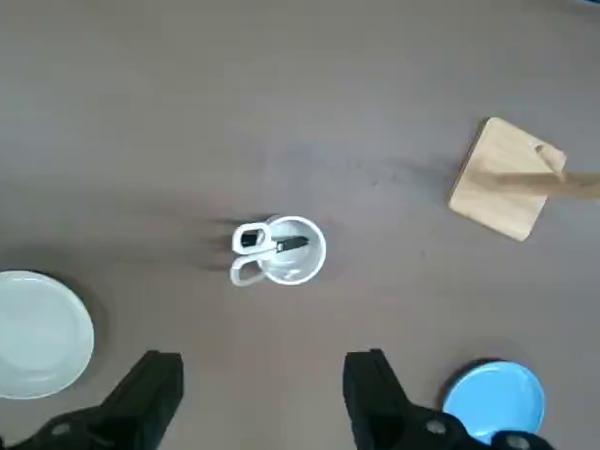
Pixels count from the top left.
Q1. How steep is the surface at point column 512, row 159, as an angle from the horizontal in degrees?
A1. 1°

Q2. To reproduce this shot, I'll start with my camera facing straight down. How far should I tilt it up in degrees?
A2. 11°

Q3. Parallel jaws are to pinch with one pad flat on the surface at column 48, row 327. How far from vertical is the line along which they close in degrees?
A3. 2°

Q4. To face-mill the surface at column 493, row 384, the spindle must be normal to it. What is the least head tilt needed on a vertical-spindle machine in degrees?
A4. 5°

